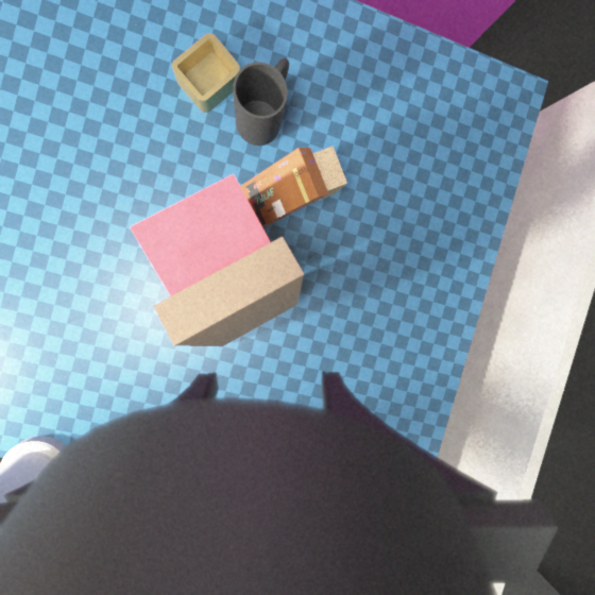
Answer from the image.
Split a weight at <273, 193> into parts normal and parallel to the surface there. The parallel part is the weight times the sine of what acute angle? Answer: Approx. 44 degrees
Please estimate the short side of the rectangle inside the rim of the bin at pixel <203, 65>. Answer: Approx. 51 mm
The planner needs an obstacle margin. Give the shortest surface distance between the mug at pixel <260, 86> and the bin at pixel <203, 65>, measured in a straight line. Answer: Approx. 23 mm
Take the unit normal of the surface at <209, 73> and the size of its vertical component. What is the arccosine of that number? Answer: Approx. 0 degrees
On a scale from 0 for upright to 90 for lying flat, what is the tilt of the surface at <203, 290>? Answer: Approx. 77 degrees
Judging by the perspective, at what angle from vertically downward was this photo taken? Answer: Approx. 9 degrees
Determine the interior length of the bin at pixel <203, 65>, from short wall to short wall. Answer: Approx. 61 mm
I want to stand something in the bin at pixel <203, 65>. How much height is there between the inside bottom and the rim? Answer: Approx. 31 mm
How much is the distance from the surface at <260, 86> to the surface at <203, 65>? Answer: Approx. 100 mm
